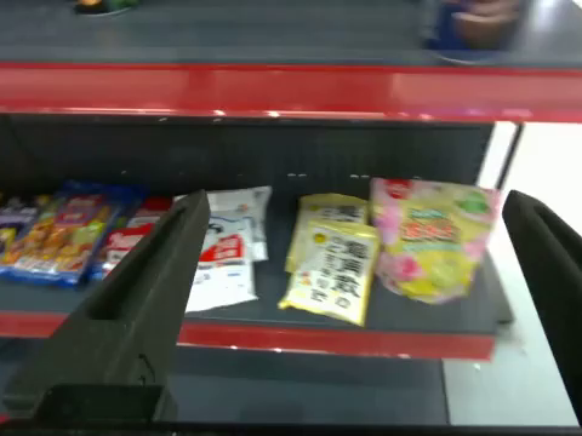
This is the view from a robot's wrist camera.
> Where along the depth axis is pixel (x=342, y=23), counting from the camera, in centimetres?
38.0 cm
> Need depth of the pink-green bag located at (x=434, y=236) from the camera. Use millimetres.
576 mm
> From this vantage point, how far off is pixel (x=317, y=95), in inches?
12.4 in
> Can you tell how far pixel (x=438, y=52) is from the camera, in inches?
11.9 in
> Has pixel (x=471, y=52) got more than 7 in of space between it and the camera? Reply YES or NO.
YES
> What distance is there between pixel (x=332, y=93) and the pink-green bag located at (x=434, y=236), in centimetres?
34.2 cm
